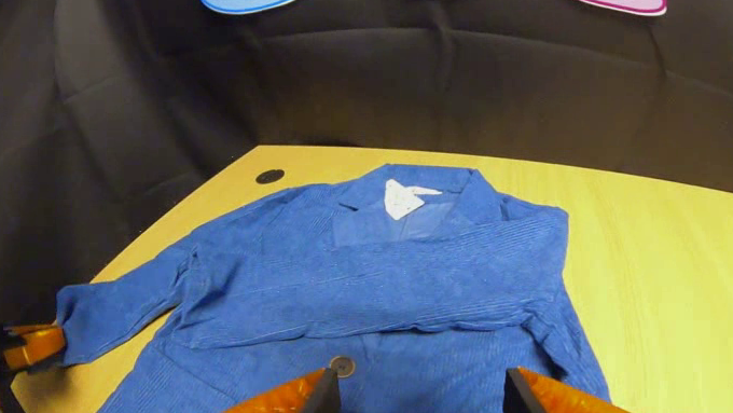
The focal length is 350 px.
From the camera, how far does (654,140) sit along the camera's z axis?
1.350ft

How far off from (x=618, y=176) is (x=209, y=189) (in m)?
0.744

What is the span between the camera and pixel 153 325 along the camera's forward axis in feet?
1.064

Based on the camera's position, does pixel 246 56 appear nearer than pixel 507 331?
No

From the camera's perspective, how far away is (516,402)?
4.12 inches

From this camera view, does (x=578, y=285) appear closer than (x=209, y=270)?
Yes

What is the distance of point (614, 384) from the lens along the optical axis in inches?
7.69

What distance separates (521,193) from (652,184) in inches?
10.31

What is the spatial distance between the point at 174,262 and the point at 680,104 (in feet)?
2.602

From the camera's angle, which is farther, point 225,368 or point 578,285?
point 578,285

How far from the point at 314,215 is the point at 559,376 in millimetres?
377

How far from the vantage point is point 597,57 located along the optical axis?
0.368m

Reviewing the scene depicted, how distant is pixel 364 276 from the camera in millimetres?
353

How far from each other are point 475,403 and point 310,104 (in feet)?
1.965

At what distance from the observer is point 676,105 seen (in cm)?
34.9

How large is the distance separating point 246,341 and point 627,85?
0.612 metres

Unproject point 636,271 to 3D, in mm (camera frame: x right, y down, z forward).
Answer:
(305, 78, 298)

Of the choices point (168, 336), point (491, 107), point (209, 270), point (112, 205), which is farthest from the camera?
point (112, 205)

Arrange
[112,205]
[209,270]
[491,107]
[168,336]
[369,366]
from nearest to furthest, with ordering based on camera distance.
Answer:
1. [369,366]
2. [168,336]
3. [209,270]
4. [491,107]
5. [112,205]

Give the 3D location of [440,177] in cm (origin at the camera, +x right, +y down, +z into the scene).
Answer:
(10.9, -5.0, 50.3)

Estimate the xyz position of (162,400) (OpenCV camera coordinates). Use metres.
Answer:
(-0.197, 0.193, 0.229)

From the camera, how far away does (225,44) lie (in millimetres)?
564

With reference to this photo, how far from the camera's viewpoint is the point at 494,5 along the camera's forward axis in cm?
37.9
